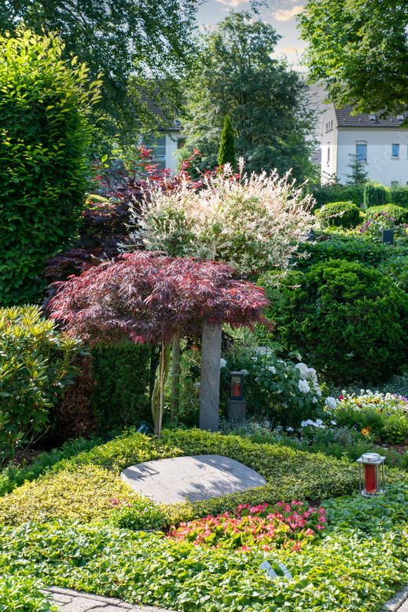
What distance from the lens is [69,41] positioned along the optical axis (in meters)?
13.4

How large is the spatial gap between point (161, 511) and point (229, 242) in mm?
3355

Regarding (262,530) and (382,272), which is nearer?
(262,530)

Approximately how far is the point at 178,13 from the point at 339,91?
7.22 metres

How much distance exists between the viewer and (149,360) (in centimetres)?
719

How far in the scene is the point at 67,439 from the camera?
6.47m

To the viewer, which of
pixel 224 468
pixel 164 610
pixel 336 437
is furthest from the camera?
pixel 336 437

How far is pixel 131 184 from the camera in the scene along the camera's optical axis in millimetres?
7806

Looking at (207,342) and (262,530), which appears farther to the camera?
(207,342)

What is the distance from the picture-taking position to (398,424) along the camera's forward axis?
681 cm

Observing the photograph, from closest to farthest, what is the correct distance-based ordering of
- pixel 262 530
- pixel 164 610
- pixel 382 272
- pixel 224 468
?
pixel 164 610, pixel 262 530, pixel 224 468, pixel 382 272

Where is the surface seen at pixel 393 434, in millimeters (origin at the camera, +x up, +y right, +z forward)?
(-1468, 2163, 6803)

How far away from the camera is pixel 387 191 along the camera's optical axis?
3378cm

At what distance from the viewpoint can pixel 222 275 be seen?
5.91 metres

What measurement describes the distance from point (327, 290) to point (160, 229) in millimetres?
2956

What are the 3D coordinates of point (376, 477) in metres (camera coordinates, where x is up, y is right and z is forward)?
(-1.39, 1.40, 4.84)

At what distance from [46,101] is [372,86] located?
14.4 m

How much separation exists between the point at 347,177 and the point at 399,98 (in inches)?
861

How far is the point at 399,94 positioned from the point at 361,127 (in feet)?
77.5

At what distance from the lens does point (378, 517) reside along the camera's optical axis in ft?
14.4

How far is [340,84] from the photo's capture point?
19594 millimetres

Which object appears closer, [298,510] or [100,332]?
[298,510]

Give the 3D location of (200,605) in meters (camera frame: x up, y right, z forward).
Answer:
(-1.62, -0.02, 3.27)
